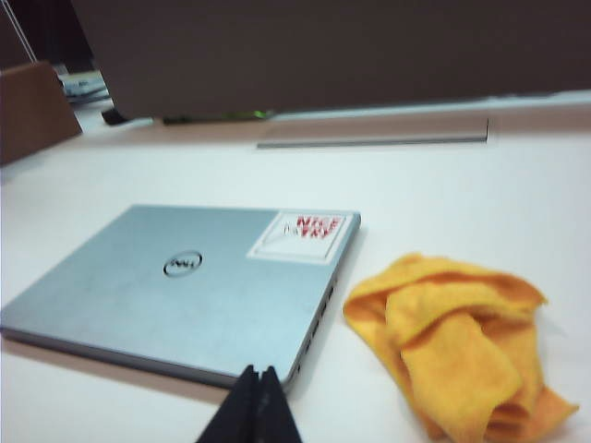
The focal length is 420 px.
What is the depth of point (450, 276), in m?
0.324
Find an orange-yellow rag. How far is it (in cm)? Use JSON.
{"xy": [448, 325], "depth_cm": 28.9}
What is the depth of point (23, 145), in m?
0.955
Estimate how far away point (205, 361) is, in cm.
31.8
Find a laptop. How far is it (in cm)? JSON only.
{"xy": [196, 294], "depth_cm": 38.9}
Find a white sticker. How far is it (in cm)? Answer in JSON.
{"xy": [305, 237], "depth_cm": 43.7}
